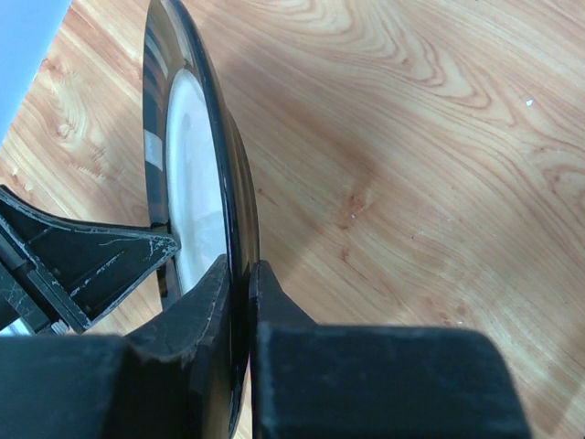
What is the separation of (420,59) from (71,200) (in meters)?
0.315

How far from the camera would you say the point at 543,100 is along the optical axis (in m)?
0.231

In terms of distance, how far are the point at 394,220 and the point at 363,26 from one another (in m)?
0.129

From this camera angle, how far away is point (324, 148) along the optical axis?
273 mm

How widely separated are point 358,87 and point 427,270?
0.415 feet

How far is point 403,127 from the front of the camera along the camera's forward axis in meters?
0.256

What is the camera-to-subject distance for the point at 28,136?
14.51 inches

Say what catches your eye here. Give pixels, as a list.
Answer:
- plate (191, 137)

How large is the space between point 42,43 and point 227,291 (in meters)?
0.392

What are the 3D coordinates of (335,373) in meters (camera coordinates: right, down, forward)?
(0.003, 0.012, 0.032)

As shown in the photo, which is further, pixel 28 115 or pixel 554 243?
pixel 28 115

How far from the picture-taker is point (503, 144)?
23.8cm

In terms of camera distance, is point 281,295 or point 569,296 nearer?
point 281,295

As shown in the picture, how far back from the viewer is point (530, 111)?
23.3 centimetres

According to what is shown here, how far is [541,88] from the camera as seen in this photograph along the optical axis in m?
0.231

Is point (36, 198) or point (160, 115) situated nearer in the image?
point (160, 115)

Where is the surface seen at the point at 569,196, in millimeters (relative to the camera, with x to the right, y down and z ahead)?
(153, -13, 229)

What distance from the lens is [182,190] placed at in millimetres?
250
